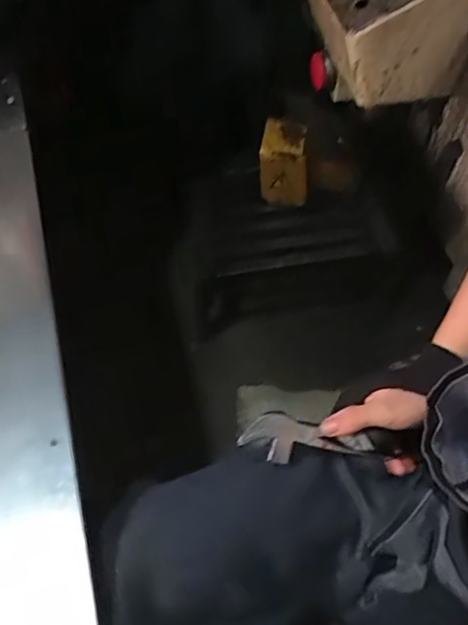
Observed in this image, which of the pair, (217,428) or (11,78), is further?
(217,428)

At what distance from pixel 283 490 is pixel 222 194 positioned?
124.7 centimetres

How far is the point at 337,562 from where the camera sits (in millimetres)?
512

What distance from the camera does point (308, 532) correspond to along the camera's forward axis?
0.50m

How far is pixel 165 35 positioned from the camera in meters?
1.23

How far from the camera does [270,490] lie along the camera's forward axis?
0.48 m

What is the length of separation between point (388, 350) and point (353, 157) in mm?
490

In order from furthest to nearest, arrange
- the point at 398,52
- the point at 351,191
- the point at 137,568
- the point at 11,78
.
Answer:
the point at 351,191, the point at 11,78, the point at 398,52, the point at 137,568

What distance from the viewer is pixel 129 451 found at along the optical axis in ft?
4.37

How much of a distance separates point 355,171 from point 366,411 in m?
0.97

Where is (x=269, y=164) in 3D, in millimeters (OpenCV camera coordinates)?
(78, -326, 1255)

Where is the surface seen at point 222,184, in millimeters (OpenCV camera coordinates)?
(-31, -360, 1607)

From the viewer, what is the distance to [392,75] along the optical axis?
2.840 feet

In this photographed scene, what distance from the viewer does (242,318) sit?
137.5 cm

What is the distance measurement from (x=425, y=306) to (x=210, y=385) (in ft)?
1.90

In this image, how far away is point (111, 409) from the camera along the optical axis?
130.7cm

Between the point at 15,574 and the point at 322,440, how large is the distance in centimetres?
27.5

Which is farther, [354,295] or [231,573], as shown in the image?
[354,295]

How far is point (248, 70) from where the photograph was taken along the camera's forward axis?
4.844 feet

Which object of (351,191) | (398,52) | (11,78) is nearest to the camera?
(398,52)

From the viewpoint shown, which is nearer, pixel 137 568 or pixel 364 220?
pixel 137 568

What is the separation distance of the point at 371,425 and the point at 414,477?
0.249 feet

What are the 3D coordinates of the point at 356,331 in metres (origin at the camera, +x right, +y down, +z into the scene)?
(0.310, 0.047, 1.416)
